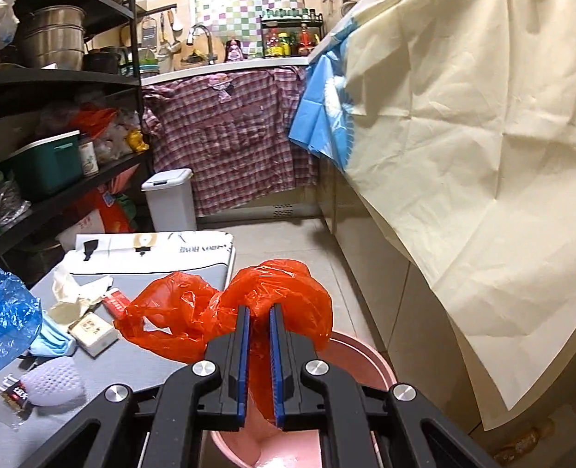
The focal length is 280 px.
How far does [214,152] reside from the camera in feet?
4.190

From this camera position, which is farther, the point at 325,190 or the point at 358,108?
the point at 325,190

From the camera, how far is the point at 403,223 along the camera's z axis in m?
0.342

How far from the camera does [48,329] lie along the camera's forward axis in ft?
0.979

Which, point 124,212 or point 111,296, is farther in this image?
point 124,212

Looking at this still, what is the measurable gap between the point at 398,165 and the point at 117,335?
0.479 meters

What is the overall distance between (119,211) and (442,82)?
1.171m

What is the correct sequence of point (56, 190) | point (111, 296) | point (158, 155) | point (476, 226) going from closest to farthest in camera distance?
1. point (476, 226)
2. point (111, 296)
3. point (56, 190)
4. point (158, 155)

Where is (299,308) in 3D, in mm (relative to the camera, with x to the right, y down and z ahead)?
(5, 33, 122)

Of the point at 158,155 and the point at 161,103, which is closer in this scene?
the point at 161,103

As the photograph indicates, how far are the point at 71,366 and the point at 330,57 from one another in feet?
2.896

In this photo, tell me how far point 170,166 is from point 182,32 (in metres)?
1.050

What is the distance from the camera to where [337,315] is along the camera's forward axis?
0.843 meters

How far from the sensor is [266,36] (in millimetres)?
1476

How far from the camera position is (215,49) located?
1.461m

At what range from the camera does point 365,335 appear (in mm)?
758

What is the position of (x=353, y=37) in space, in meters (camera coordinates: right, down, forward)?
(0.137, -0.379, 0.442)

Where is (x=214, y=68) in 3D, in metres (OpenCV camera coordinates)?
(-0.319, -0.772, 1.118)

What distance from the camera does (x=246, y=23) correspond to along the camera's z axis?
1.501m

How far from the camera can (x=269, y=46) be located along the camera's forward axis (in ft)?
4.777

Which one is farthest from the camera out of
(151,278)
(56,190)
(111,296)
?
(56,190)

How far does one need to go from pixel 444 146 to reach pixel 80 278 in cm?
68.5

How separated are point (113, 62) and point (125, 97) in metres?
0.226
